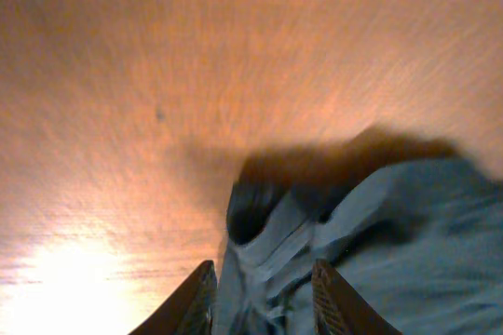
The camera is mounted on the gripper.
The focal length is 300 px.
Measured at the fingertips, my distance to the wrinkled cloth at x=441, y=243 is 15 centimetres.
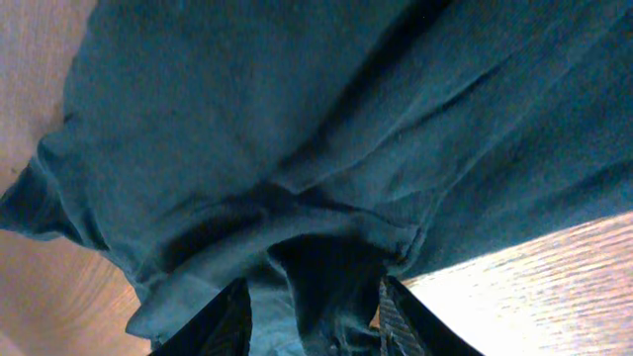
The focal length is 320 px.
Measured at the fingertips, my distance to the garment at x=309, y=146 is 5 centimetres.
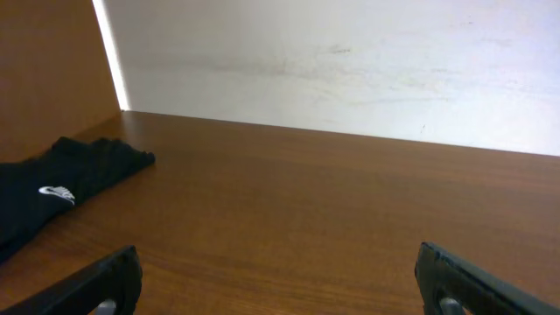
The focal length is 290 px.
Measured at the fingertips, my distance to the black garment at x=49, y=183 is 43 centimetres.
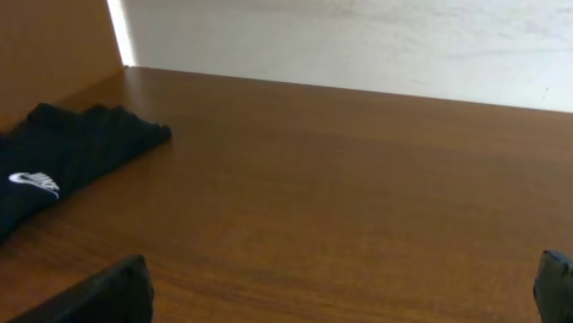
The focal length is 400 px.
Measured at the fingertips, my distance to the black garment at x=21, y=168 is 43 centimetres.
